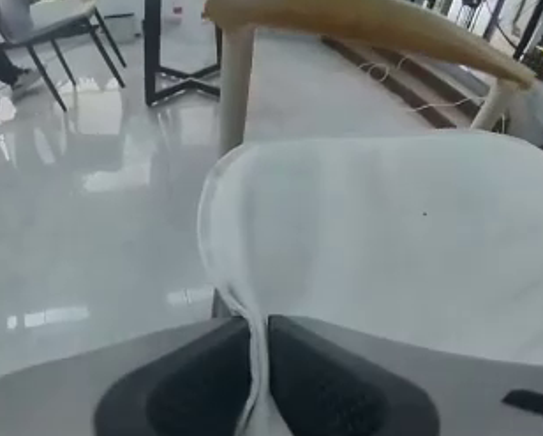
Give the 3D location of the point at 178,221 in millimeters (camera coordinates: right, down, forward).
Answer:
(-371, 19, 1045)

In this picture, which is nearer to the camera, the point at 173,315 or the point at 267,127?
the point at 173,315

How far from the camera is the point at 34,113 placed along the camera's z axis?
52.07 inches

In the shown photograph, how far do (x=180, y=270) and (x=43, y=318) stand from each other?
51.1cm

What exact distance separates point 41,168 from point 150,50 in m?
0.872

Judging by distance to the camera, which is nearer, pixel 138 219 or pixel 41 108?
pixel 138 219

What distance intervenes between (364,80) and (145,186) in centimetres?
219.5

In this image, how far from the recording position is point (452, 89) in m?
2.027

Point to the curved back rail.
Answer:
(348, 13)

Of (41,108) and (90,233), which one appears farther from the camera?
(41,108)

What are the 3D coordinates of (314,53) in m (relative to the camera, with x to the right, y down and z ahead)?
(0.487, -1.770, 2.566)

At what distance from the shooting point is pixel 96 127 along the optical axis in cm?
132.0

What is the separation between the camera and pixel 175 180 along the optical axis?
1.170m

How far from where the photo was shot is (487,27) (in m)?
4.552

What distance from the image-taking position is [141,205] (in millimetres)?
1061

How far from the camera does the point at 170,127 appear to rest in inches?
54.95

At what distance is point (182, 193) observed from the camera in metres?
1.135

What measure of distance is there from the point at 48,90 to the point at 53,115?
0.439 m
